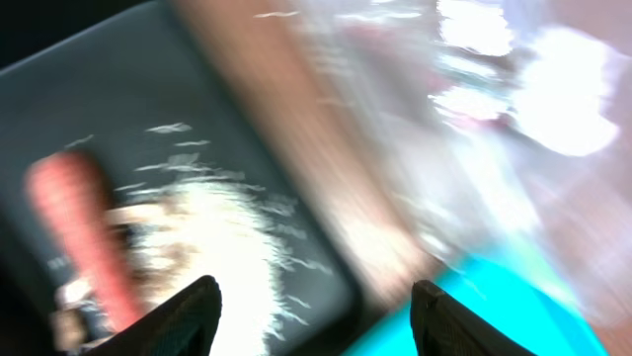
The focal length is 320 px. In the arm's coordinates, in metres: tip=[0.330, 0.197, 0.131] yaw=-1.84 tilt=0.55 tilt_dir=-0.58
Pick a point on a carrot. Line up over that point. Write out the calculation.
Carrot: at (64, 182)
Going straight down, the gripper lands at: (280, 238)
Offset right in the image ≈ -0.135 m
Offset up in the image ≈ 0.037 m
Image right, in the arm's axes = (cos(yaw), sin(yaw)) = (cos(-1.84), sin(-1.84)) = (-0.266, -0.964)
Image up, in the arm's axes = (-sin(yaw), cos(yaw)) = (0.964, -0.266)
Move = offset right × image right + offset up × image up = -0.135 × (-0.266, -0.964) + 0.037 × (0.964, -0.266) = (0.072, 0.120) m
Goal = tip + move = (0.330, 0.197) + (0.072, 0.120) = (0.402, 0.317) m
Length of the move = √(0.072² + 0.120²) = 0.140 m
Already lined up (within 0.02 m)? 0.140 ≥ 0.02, so no
